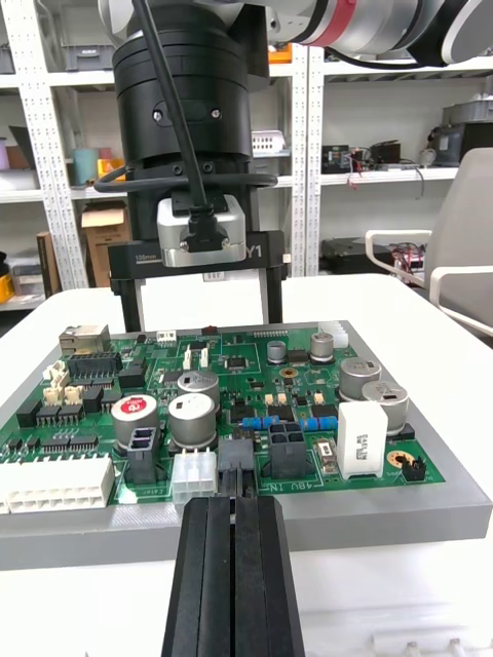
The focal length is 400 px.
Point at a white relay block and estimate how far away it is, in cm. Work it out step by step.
Location: (359, 439)
Edges: (359, 476), (363, 401)
Size in the image = sqrt((363 - 359)**2 + (476 - 401)**2) = 75 px
True size ~ 2.6 cm
Depth = focal length * true size / size in the image = 400 * 2.6 / 75 = 13.9 cm
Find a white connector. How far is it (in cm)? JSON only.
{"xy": [192, 474], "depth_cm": 13.4}
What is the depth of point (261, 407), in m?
0.18
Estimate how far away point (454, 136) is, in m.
2.36
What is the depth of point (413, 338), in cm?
58.1
